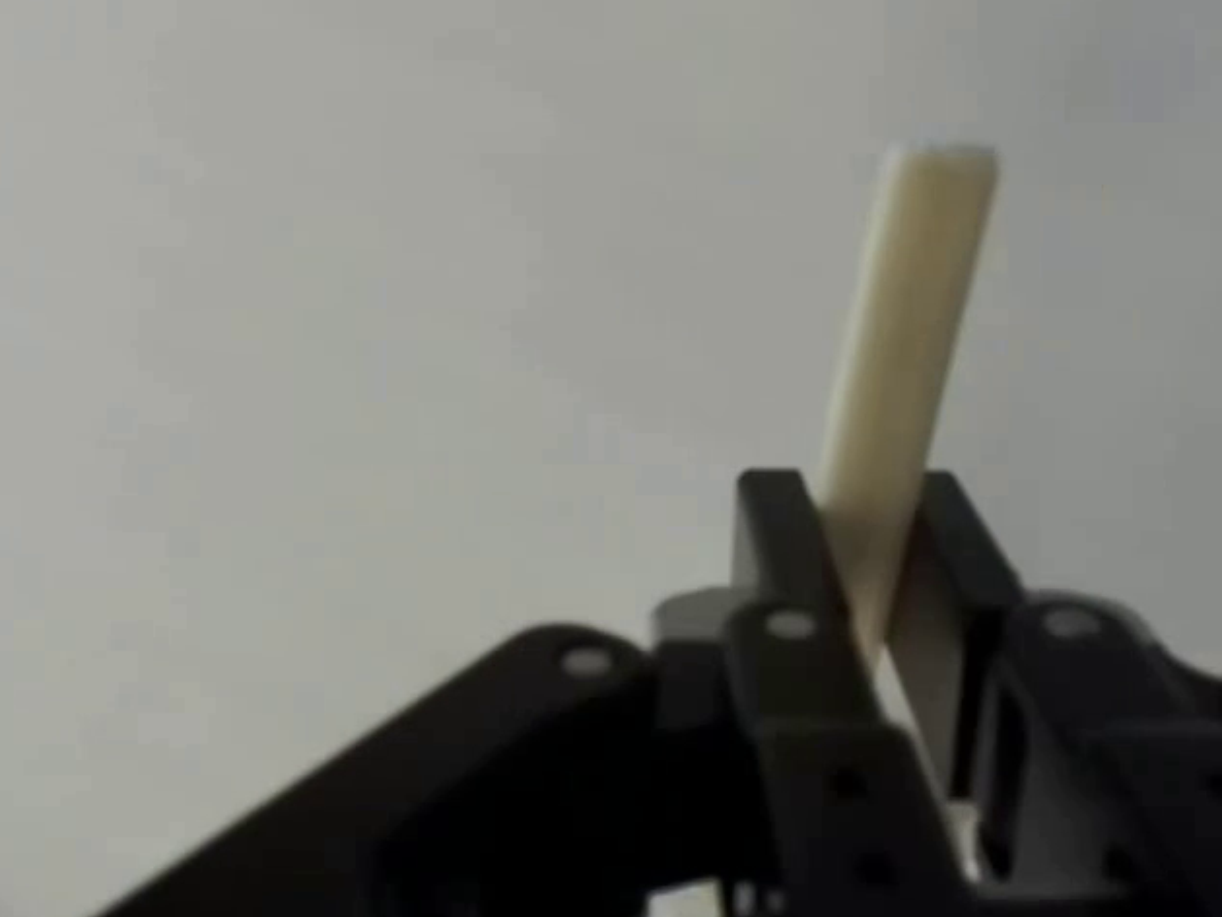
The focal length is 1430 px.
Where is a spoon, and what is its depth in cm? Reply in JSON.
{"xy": [910, 323], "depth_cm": 14.6}
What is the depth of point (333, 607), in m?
0.233
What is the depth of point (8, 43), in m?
0.227
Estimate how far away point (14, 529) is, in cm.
24.3
